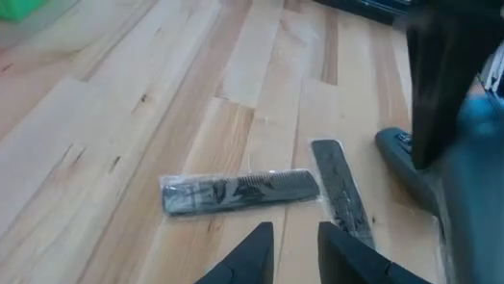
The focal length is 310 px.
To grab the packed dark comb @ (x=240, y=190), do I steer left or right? left
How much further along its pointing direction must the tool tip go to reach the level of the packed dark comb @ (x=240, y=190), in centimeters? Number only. 13.6
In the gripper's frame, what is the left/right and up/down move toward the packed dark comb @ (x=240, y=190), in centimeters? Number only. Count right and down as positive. -3.5, 4.1
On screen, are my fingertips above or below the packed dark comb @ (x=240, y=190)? below
